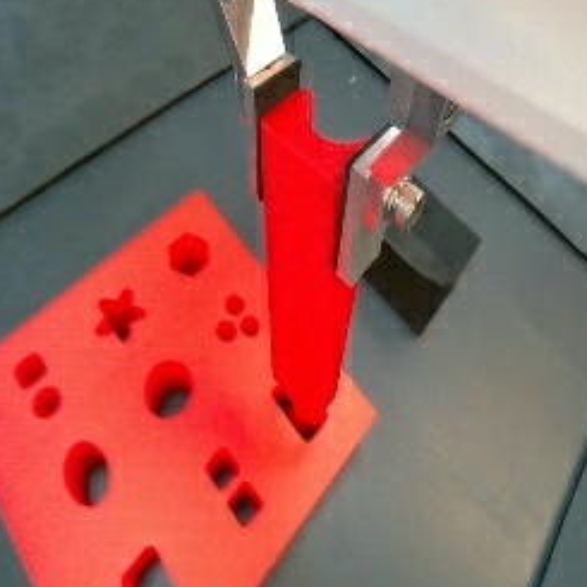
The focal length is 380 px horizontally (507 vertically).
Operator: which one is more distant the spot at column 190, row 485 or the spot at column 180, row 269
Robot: the spot at column 180, row 269
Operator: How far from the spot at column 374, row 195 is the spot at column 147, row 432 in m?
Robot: 0.226 m
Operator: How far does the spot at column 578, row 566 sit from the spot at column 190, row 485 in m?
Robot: 0.306 m
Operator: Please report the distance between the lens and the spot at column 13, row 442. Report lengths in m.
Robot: 0.251 m
